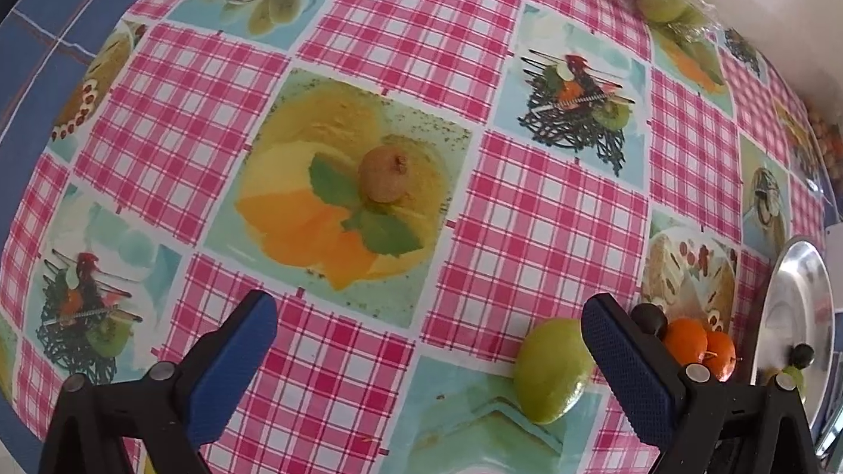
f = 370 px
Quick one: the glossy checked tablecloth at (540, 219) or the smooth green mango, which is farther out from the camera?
glossy checked tablecloth
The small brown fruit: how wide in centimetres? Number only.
2
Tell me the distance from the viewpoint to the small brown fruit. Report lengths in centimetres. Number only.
17
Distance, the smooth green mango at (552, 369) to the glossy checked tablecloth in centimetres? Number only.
8
